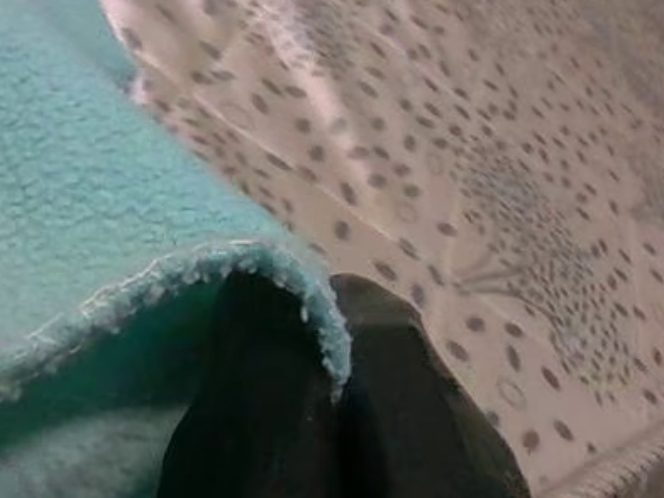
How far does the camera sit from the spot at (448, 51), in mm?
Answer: 303
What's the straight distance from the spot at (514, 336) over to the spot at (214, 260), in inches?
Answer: 6.4
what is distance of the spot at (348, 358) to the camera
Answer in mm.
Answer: 71
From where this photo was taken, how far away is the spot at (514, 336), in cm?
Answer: 21.8
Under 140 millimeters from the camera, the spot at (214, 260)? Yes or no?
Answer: Yes.
